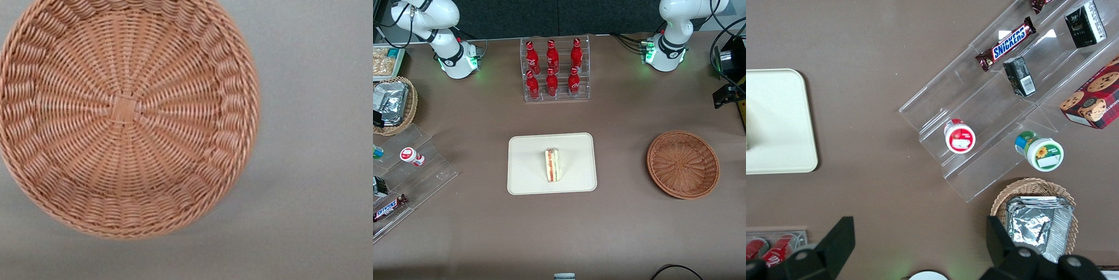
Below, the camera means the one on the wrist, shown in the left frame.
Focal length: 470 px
1. Is the camera more than 110 centimetres away from the basket located at (x=126, y=100)?
No.
2. Estimate the distance that separates the basket located at (x=126, y=100) and point (x=112, y=114). [centimetres] Round it.
2 centimetres.
3. depth from camera for point (x=276, y=246)
[centimetres] Round it.
61 centimetres.
4. Distance of point (x=52, y=148) from camera < 33 centimetres?
No.
5. Tell me how far into the scene point (x=174, y=88) sits, measured from the camera. [centimetres] Round it.
56 centimetres.
6. What's the distance from my viewpoint to point (x=110, y=5) (centimetres)? Round it.
53 centimetres.
7. Please report the distance between the lens and point (x=11, y=272). [centimetres] Round it.
59 centimetres.
